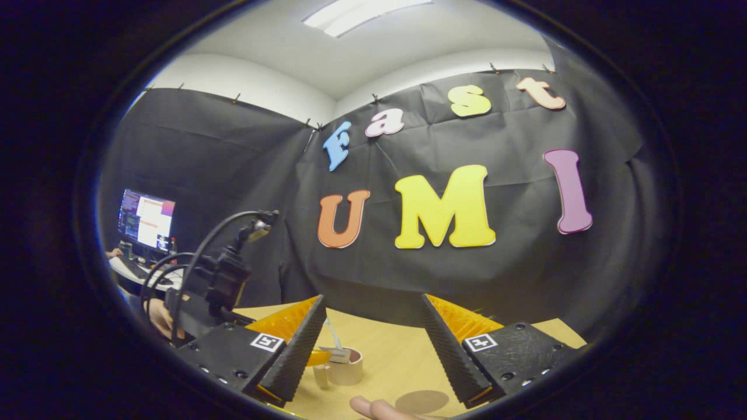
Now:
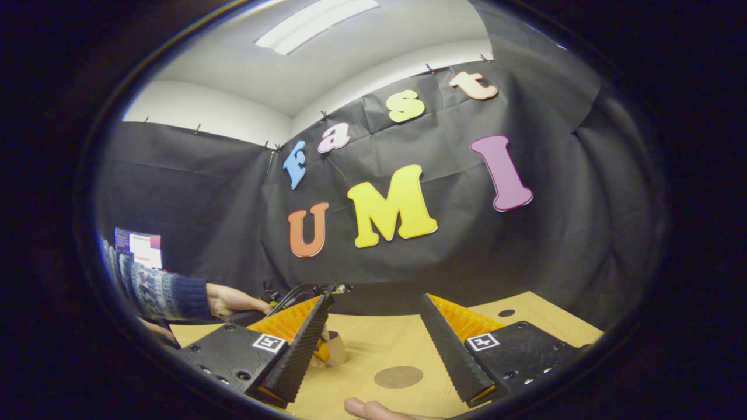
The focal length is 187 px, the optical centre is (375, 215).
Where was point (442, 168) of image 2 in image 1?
[508, 175]
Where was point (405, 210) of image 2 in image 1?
[461, 214]
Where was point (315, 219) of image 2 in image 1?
[352, 207]
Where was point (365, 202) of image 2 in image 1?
[414, 197]
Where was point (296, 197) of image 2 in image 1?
[333, 180]
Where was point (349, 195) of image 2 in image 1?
[396, 186]
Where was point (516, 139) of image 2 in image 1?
[584, 157]
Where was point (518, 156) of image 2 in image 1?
[585, 176]
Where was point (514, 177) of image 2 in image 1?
[580, 198]
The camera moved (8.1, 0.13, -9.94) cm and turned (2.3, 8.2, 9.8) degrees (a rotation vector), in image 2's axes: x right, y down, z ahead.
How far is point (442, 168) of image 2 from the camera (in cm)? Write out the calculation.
In image 1: (508, 175)
Lens distortion: too large to triangulate
Estimated depth ≈ 62.9 cm
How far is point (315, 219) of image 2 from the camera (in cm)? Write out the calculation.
In image 1: (352, 207)
Lens distortion: small
Corrected for the turn = (352, 207) rotated by (-2.3, -8.2, -9.8) degrees = (324, 221)
Shift in x = 324 − 315 = 9 px, too small to triangulate
Estimated depth ≈ 92.5 cm
